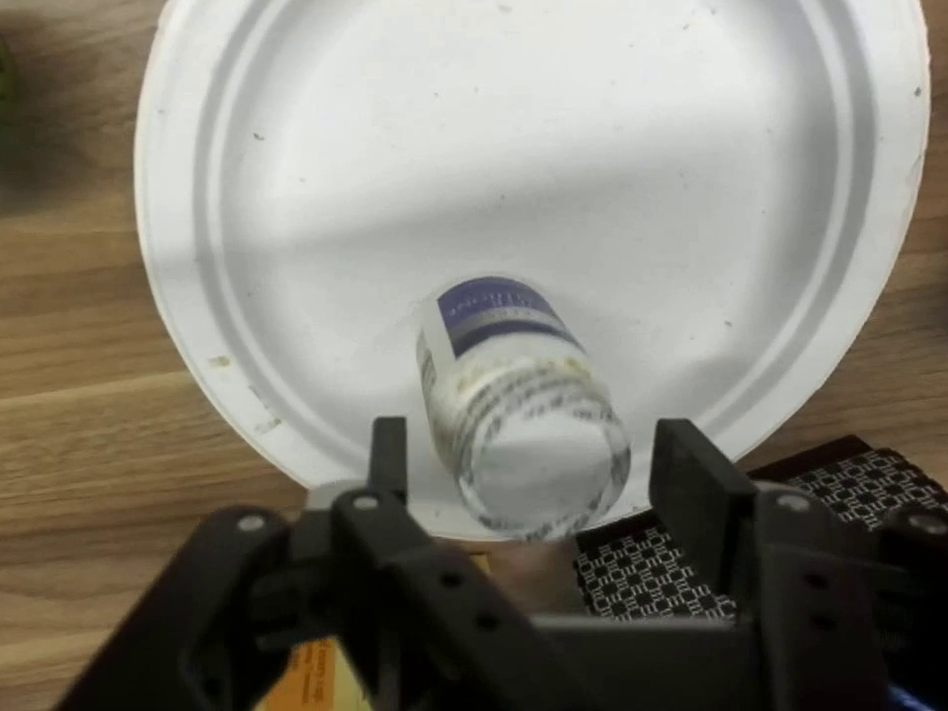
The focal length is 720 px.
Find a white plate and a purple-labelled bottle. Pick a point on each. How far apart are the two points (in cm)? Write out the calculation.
White plate: pixel (536, 179), depth: about 21.8 cm
Purple-labelled bottle: pixel (501, 371), depth: about 16.5 cm
Difference in the image plane: about 6.0 cm
Depth difference = 21.8 - 16.5 = 5.3 cm
Distance = sqrt(difference in the image plane^2 + depth difference^2) = sqrt(6.0^2 + 5.3^2) = 8.0 cm
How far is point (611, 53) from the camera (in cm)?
20.3
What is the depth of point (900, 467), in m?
0.238
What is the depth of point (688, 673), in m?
0.087
